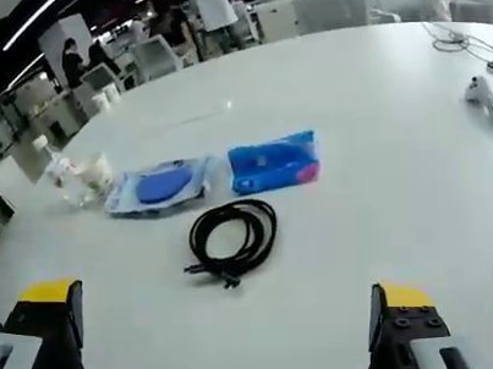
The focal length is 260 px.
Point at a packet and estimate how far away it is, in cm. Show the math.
Position in the image: (274, 161)
Edge pixels: (233, 173), (317, 154)
Size in pixels = √((317 − 233)² + (173 − 154)²) = 86 px
Real size ≈ 12.7 cm
Distance = focal length × real size / size in pixels = 260 × 12.7 / 86 = 38.4 cm
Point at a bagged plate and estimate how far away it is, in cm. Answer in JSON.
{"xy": [157, 186], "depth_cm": 43.5}
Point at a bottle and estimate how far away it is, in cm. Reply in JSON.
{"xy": [69, 180], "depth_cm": 47.2}
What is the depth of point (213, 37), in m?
2.433
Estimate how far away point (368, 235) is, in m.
0.244
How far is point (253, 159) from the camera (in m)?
0.377
